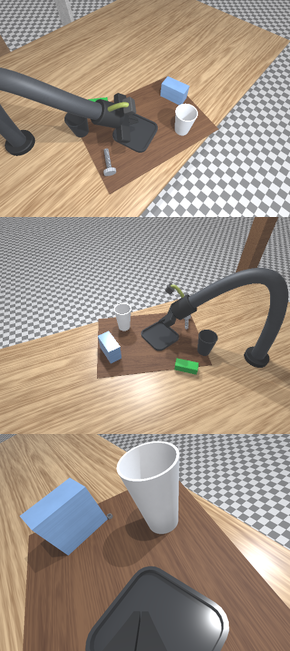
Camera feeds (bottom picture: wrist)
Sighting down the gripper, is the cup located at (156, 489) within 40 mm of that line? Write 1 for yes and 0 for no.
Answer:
0
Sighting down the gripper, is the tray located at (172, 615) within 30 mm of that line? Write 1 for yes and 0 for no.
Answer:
0
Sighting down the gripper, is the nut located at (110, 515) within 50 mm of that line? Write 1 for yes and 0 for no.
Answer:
0
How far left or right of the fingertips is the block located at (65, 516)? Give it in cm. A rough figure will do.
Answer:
Left: 12 cm
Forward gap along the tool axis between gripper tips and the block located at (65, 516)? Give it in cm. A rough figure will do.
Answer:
Approximately 14 cm
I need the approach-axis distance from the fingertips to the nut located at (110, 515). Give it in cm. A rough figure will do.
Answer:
Approximately 21 cm
